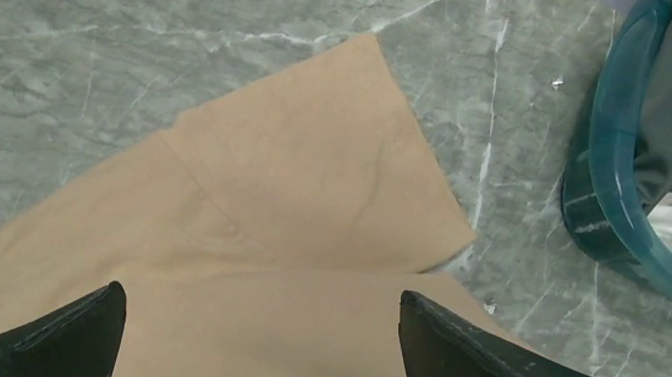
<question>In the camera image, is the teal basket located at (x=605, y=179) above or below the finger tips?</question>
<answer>above</answer>
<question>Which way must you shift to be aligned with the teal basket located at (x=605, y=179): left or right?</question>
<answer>right</answer>
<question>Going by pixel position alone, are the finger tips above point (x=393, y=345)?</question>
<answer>yes</answer>
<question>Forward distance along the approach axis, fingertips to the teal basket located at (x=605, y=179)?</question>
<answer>13.9 centimeters</answer>
